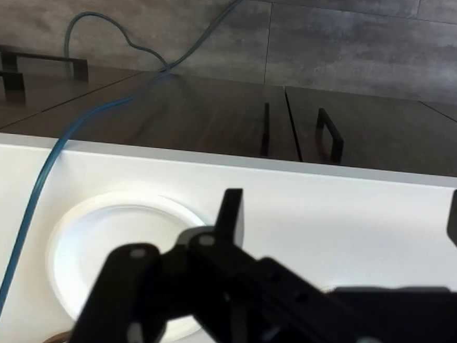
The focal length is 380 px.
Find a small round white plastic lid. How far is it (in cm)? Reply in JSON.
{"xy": [118, 219], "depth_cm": 47.7}
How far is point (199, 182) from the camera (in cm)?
46.1
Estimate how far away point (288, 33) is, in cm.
116.7
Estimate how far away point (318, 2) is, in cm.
114.0
